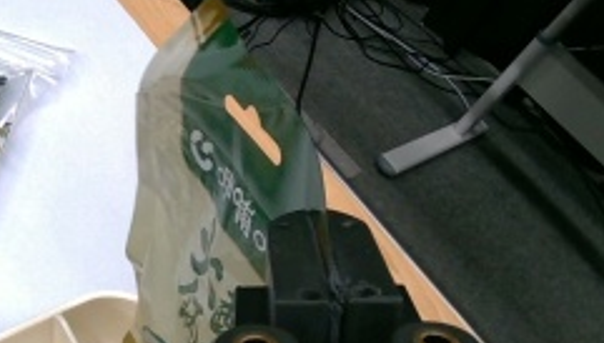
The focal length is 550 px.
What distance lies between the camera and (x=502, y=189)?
1.695 metres

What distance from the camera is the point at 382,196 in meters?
1.459

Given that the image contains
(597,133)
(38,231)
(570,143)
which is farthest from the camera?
(570,143)

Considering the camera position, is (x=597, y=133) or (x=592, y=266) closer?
(x=597, y=133)

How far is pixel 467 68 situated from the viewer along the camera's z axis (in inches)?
80.23

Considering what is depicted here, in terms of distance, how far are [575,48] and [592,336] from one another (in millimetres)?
841

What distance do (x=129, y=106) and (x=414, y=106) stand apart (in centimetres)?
147.8

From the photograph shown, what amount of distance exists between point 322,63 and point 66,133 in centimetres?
140.9

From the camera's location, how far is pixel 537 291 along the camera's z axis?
4.862 feet

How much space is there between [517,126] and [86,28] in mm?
1791

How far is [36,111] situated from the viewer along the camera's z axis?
34.7 centimetres

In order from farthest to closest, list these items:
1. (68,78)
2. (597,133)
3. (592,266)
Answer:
(592,266)
(597,133)
(68,78)

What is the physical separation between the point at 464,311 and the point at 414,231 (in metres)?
0.234

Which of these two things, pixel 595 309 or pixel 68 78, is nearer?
pixel 68 78

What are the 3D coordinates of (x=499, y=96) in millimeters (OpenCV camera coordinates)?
(552, -207, 1589)

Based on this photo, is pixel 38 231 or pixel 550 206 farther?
pixel 550 206

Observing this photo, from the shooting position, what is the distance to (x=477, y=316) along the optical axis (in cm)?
133.7

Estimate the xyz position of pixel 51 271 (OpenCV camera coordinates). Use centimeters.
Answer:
(-13.7, 5.5, 28.6)

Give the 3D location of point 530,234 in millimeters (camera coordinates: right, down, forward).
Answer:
(660, 185, 1617)

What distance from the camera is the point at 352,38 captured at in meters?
1.869

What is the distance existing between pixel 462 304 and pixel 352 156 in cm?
47.8

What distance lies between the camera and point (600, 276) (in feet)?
5.344

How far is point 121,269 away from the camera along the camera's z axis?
12.01 inches
